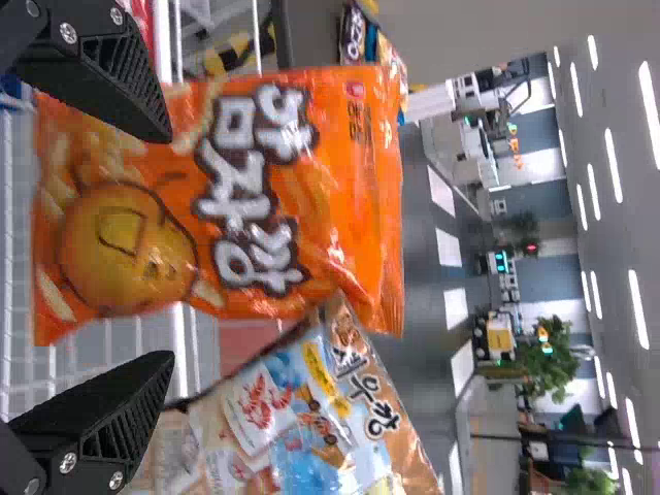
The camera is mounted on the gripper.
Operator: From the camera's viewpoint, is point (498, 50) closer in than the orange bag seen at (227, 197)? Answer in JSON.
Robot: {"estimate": false}
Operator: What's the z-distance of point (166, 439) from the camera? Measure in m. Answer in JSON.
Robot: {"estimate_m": 0.219}
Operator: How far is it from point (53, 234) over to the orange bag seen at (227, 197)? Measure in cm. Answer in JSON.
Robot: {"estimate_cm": 9.7}
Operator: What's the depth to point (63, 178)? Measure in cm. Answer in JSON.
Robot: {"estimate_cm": 22.3}
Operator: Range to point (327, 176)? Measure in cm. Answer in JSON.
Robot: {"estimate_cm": 22.6}
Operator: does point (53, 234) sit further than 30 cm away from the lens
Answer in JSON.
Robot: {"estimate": false}
